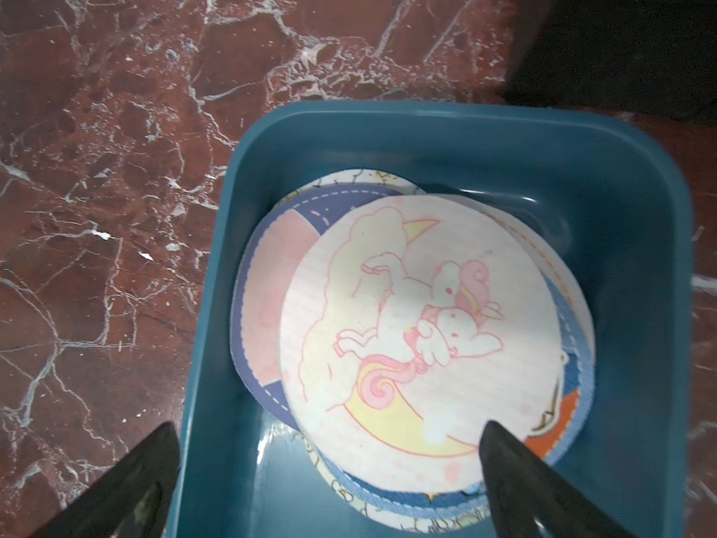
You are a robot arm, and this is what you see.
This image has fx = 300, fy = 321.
1. Quick one: depth of the spot at pixel column 659, row 313? [cm]
Its depth is about 16.9 cm.
2. Is the teal storage box at column 463, row 117 less than 39 cm away from where the picture was taken?
yes
3. Which one is deeper in the image, the spot at pixel column 222, row 23 or the spot at pixel column 421, row 367?
It would be the spot at pixel column 222, row 23.
4. The spot at pixel column 86, row 351 is how far from the camera? [cm]
25.5 cm, roughly.
5. In the actual world, the teal storage box at column 463, row 117 is how far from the spot at pixel column 421, row 367? [cm]
14.4 cm
6. What depth does the camera see the spot at pixel column 287, row 340 at? [cm]
Close to 21.4 cm.
